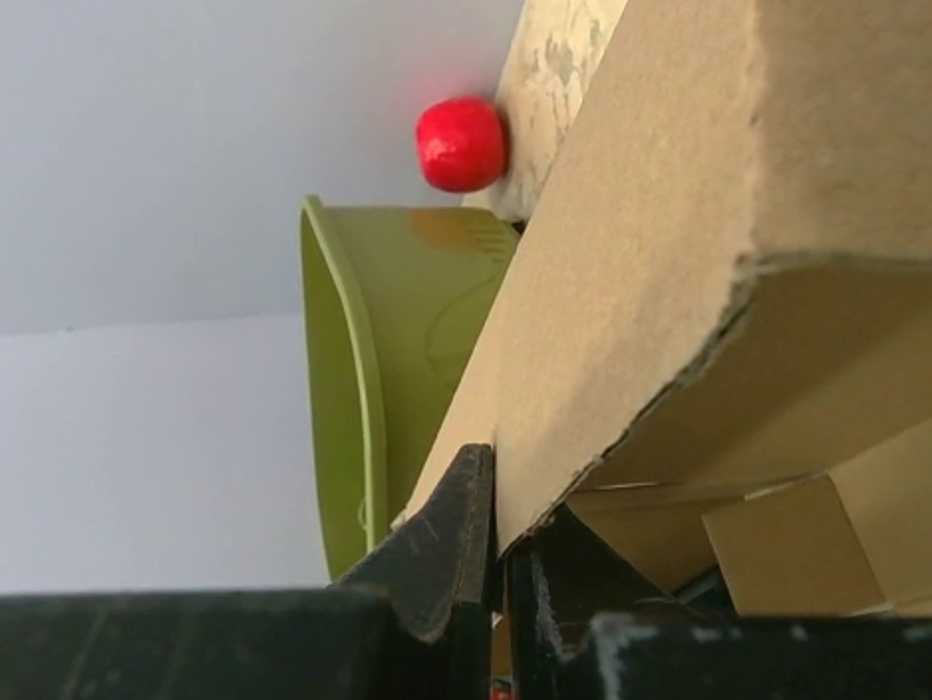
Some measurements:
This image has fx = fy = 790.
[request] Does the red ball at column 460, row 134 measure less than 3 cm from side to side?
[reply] No
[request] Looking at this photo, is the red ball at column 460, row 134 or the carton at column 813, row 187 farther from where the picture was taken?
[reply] The red ball
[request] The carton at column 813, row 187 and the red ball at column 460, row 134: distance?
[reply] Approximately 58.3 cm
